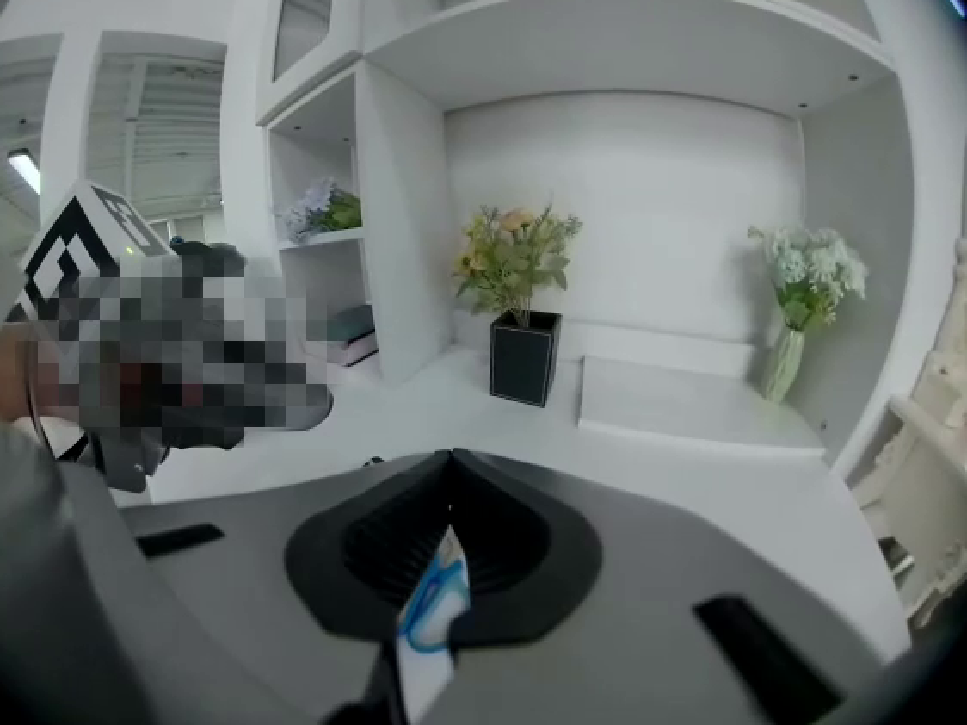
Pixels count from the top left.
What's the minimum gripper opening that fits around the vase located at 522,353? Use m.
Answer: 0.091 metres
